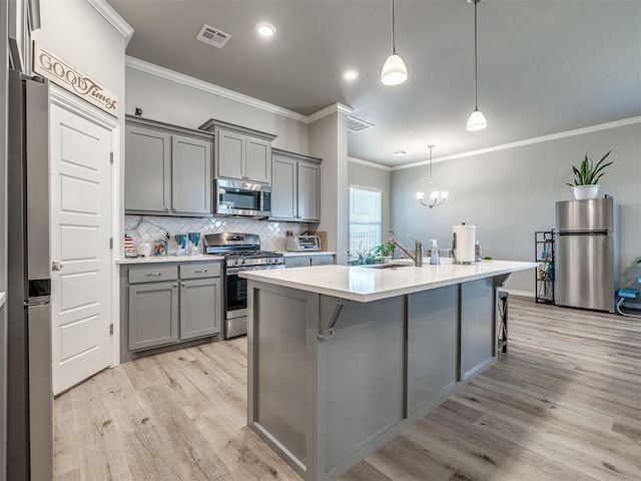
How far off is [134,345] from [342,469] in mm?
2283

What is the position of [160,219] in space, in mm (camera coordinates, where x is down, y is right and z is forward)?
(-236, -1836, 3672)

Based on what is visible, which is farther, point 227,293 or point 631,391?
point 227,293

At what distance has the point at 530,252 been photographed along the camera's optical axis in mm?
6020

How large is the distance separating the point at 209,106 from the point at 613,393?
4892 mm

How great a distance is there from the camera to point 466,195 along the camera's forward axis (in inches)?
271

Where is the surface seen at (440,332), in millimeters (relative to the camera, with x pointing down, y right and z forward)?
(644, 841, 2246)

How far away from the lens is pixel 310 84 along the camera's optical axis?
3.99 meters

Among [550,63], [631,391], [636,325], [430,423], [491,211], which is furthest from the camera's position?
[491,211]

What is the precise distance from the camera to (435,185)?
7.45 m

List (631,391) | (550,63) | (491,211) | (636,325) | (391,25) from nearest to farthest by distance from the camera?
(631,391) < (391,25) < (550,63) < (636,325) < (491,211)

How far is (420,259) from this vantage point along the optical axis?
2535 mm

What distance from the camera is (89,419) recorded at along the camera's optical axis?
201 centimetres

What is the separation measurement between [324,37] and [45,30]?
2.18 m

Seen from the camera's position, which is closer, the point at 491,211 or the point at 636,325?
the point at 636,325

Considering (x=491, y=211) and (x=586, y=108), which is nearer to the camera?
(x=586, y=108)

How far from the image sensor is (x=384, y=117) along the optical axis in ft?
16.4

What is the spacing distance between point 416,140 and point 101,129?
5119mm

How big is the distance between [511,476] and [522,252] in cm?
551

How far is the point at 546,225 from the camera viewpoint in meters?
5.82

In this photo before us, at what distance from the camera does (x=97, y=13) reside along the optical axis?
2662 mm

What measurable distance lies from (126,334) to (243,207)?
6.24 feet

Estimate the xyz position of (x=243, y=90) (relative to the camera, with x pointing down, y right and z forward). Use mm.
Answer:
(-1966, -1006, 4195)
